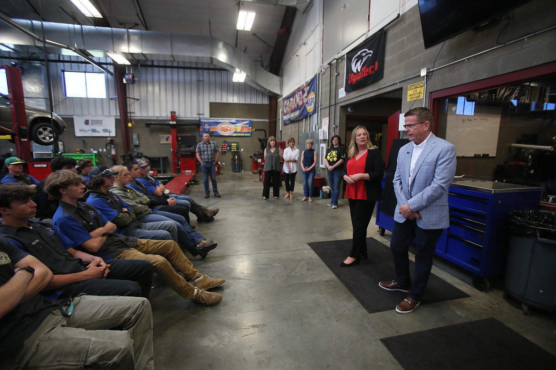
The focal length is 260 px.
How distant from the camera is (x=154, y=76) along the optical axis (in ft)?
40.6

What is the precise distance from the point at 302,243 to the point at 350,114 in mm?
4225

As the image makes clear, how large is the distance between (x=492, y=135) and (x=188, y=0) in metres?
9.65

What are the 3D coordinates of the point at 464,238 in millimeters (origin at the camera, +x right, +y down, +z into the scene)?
(1867, 538, 2609)

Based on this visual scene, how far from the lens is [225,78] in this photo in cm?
1292

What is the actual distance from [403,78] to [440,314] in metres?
3.70

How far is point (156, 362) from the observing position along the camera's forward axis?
5.38 ft

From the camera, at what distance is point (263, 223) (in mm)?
4562

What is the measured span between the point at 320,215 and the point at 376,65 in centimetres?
308

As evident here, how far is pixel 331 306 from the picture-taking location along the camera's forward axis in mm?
2234

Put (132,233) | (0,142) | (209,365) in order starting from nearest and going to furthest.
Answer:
(209,365) → (132,233) → (0,142)

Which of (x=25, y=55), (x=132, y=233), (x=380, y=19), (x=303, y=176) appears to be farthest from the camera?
(x=25, y=55)

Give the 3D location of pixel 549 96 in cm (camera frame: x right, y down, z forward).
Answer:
(300, -98, 289)

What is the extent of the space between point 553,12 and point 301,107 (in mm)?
6882

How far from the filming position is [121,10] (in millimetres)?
9539

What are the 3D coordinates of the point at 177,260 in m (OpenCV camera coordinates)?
(-0.92, 0.69, 2.38)

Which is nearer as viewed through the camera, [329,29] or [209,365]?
[209,365]

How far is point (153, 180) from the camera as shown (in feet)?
13.6

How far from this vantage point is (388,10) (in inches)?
182

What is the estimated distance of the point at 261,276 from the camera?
275 cm

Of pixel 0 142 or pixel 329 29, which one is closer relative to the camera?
pixel 329 29

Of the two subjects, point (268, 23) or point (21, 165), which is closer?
point (21, 165)

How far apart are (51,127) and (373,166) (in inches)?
305
